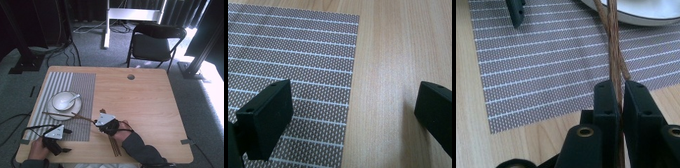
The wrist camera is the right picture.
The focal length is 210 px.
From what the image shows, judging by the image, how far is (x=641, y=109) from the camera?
0.076 meters

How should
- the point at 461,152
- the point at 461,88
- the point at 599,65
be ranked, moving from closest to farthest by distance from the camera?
the point at 461,152 → the point at 461,88 → the point at 599,65

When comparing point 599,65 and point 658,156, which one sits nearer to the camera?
point 658,156

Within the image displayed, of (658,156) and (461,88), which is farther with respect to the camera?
(461,88)

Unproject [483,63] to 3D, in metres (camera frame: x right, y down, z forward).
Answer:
(-0.068, -0.017, 0.188)

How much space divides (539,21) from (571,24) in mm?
32

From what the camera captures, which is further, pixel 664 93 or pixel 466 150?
pixel 664 93

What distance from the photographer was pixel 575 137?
0.068 metres

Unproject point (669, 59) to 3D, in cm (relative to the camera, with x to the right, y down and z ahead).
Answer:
(10.8, -2.6, 21.5)

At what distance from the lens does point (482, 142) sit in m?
0.153

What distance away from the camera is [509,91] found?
0.577 feet

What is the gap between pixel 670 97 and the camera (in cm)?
19.0

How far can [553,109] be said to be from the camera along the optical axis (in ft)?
0.562

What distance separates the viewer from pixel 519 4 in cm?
19.1

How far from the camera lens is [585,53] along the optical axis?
206 millimetres

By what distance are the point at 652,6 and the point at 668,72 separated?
0.091 m

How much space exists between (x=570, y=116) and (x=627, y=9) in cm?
14.5

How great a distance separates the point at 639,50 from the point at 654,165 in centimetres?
16.3

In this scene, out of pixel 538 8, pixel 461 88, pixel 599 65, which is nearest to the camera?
pixel 461 88

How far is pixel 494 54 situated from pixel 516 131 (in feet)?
0.239

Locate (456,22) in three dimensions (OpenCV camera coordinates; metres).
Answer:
(-0.099, -0.056, 0.209)

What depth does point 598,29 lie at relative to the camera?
225mm

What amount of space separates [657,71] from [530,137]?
0.136 m
